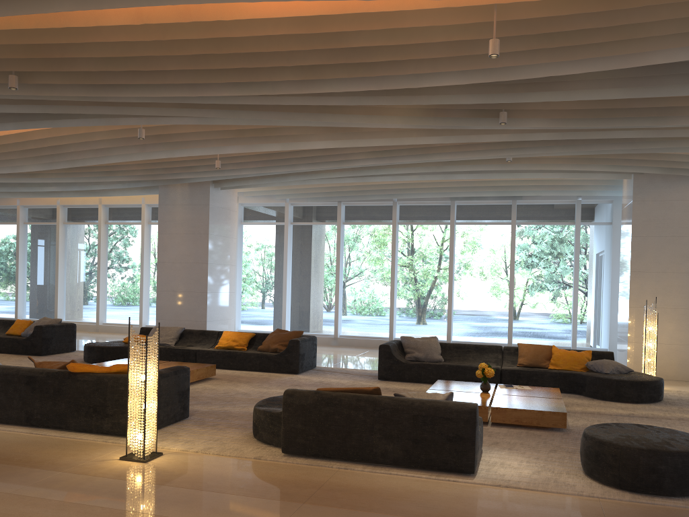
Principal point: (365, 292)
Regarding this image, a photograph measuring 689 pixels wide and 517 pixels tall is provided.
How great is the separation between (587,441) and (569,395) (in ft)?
12.8

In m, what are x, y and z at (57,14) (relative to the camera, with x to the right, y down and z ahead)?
(-2.97, -2.69, 5.76)

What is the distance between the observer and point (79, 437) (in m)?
5.60

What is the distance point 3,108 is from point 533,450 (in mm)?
7276

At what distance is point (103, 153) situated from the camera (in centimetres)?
1017

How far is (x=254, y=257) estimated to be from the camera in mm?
15373

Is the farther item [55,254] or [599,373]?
[55,254]

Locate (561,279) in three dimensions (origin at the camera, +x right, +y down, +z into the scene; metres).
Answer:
(4.41, -0.30, 13.40)

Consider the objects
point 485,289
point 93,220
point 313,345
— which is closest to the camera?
point 313,345

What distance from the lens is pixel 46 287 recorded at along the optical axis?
17.1m

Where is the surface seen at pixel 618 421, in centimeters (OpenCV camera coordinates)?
(296, 149, 696)

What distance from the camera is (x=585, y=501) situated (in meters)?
4.31

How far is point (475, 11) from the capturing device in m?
5.20

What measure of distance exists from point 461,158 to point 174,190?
6.71m

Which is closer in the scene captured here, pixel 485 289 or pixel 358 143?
pixel 358 143

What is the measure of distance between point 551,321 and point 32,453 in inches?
431

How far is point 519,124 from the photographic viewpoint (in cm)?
730

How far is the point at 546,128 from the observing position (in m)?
7.36

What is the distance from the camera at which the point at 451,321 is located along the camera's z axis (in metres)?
13.9

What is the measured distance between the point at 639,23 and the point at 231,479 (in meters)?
5.00

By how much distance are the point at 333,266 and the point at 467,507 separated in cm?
1099

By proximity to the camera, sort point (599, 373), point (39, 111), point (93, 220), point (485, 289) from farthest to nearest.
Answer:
point (93, 220), point (485, 289), point (599, 373), point (39, 111)

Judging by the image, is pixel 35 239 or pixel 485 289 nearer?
pixel 485 289
